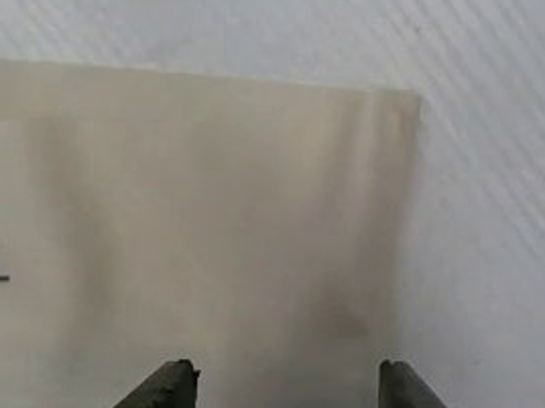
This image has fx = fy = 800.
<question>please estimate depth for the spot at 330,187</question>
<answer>about 17.6 centimetres</answer>
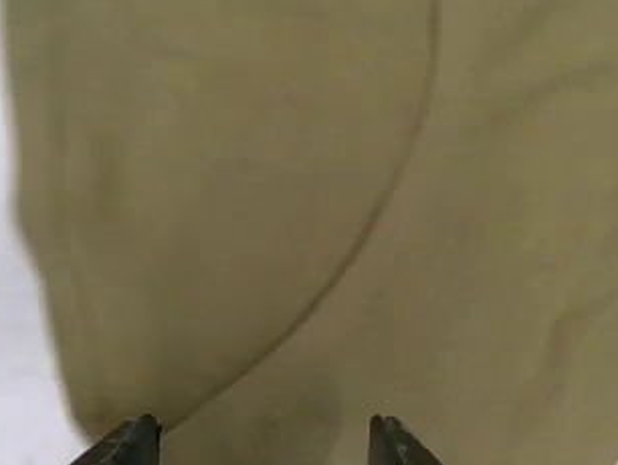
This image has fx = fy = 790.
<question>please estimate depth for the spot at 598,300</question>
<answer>about 17.5 centimetres</answer>
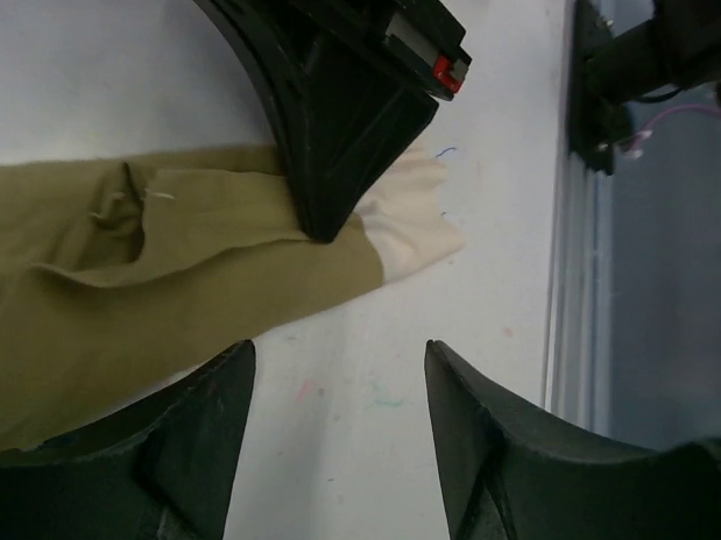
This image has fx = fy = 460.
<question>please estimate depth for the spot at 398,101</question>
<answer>about 18.1 centimetres</answer>
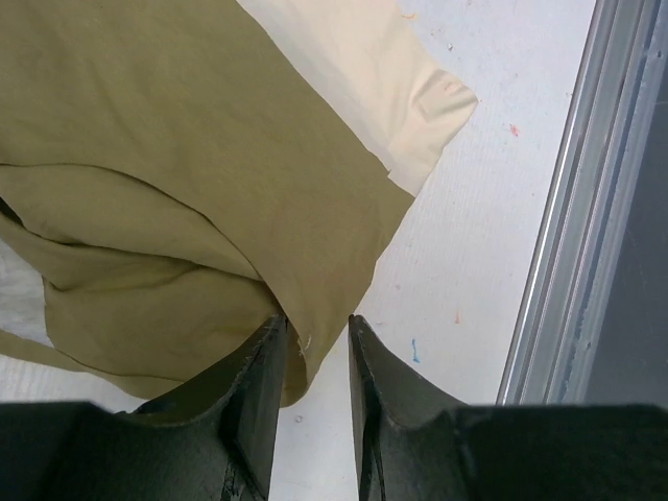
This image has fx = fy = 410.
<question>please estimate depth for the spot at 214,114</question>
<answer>about 18.4 centimetres</answer>
